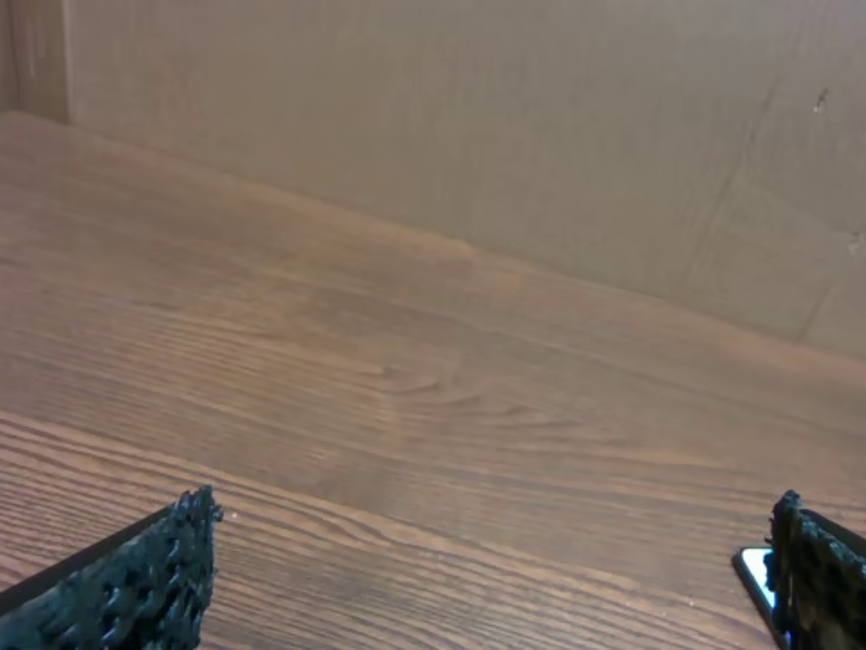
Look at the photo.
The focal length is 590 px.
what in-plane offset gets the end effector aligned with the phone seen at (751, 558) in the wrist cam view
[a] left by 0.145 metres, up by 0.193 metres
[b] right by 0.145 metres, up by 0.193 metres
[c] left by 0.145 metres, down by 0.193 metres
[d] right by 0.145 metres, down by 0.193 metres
[d]
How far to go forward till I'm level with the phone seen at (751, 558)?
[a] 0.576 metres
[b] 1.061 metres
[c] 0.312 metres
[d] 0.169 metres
[d]
